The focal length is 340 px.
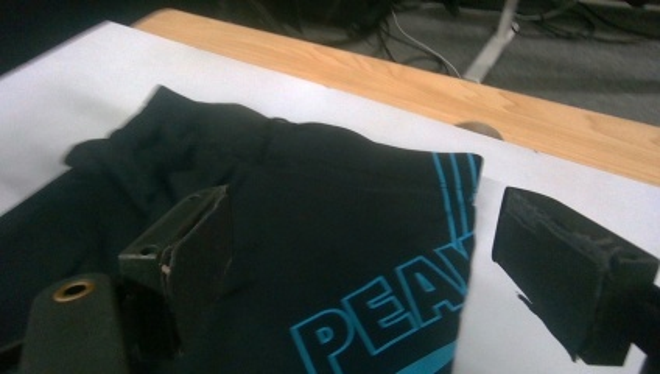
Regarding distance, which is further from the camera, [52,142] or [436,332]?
[52,142]

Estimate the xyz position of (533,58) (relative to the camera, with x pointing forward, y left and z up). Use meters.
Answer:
(1.451, -0.880, 0.553)

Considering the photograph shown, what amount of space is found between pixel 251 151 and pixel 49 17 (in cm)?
46.0

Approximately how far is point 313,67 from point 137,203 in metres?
0.26

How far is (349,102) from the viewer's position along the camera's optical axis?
329 millimetres

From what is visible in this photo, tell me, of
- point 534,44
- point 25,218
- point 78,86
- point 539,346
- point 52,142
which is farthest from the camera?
point 534,44

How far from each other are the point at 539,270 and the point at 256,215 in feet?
0.65

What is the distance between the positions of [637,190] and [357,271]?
20.4 cm

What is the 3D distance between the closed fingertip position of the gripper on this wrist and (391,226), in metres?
0.12

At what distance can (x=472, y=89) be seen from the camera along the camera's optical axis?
0.36m

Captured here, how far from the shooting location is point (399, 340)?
0.19 m

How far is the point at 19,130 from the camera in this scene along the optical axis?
353mm

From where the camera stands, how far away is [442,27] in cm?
170.3

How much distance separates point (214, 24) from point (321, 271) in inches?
18.24

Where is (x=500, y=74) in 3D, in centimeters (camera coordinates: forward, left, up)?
(141.1, -71.7, 47.1)

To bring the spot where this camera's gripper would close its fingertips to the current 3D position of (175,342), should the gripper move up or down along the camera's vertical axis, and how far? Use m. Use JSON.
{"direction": "down", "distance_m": 0.024}

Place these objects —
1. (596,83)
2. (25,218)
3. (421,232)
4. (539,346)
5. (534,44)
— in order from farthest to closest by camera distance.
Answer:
(534,44) > (596,83) > (25,218) > (421,232) > (539,346)

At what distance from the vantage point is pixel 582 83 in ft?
4.33

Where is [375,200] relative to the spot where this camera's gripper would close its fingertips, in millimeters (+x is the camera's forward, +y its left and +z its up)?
(131, -25, -3)

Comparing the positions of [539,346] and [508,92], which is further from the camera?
[508,92]

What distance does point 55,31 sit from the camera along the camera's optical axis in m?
0.49

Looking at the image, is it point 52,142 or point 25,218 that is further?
point 52,142

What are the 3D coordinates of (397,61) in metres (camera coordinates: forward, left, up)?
(1.558, -0.315, 0.576)

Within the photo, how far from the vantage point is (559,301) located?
7.3cm

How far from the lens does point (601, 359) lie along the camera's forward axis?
67 mm

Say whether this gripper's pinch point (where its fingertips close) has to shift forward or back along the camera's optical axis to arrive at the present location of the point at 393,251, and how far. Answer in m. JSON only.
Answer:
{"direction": "forward", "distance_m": 0.109}

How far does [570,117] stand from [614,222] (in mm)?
136
